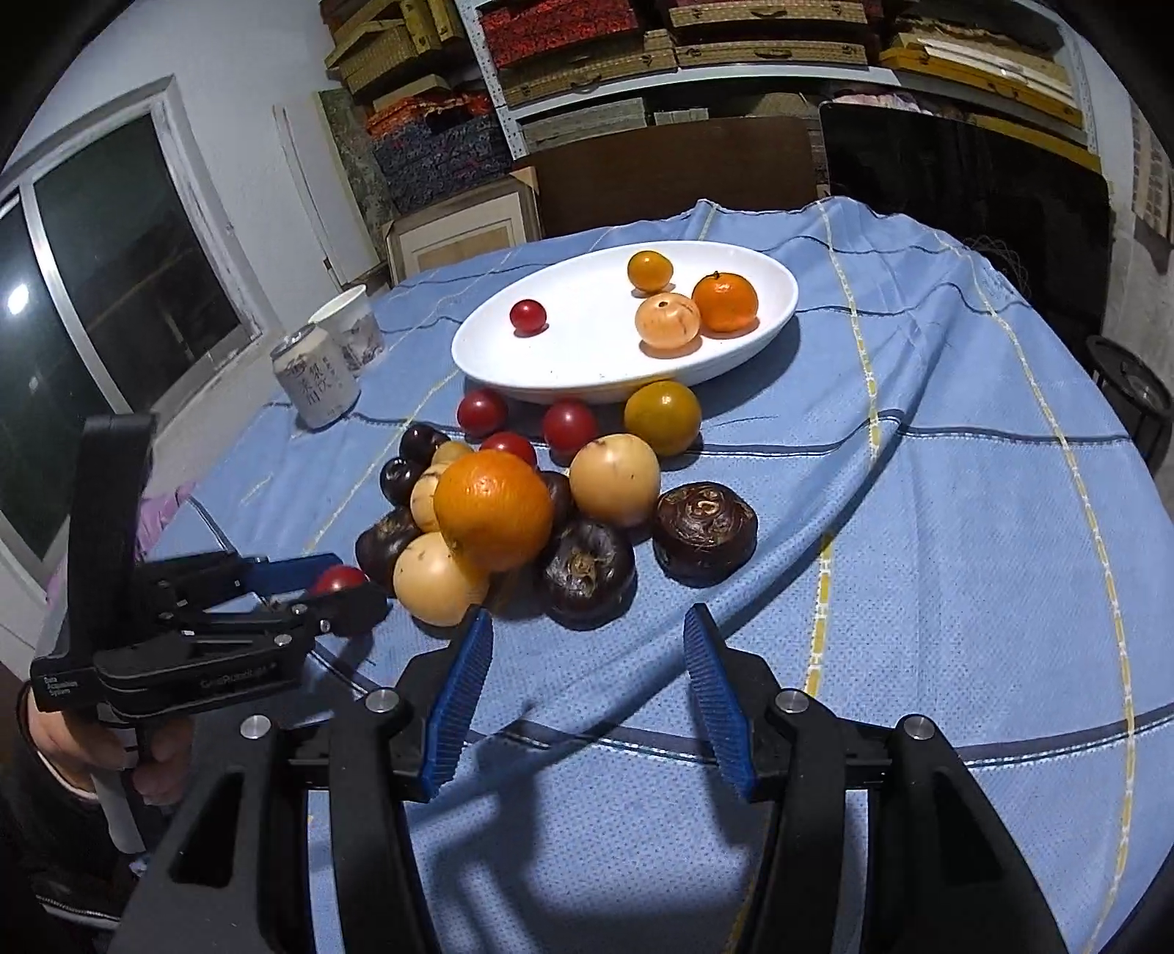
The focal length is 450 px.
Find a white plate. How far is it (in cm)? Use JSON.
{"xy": [588, 356], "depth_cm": 30.3}
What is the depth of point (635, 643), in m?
0.15
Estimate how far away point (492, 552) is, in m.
0.16
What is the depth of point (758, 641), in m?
0.15
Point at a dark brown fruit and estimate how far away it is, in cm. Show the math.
Location: (703, 528)
Endpoints: (651, 533), (756, 533)
Span in the image = 756 - 651 = 105 px
True span ~ 4.1 cm
Distance = focal length * true span / span in the image = 450 * 4.1 / 105 = 17.6 cm
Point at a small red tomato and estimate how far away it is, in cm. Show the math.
Location: (569, 422)
Endpoints: (547, 441), (590, 409)
Span in the image = sqrt((590 - 547)**2 + (441 - 409)**2) = 54 px
True span ~ 2.8 cm
Distance = focal length * true span / span in the image = 450 * 2.8 / 54 = 23.3 cm
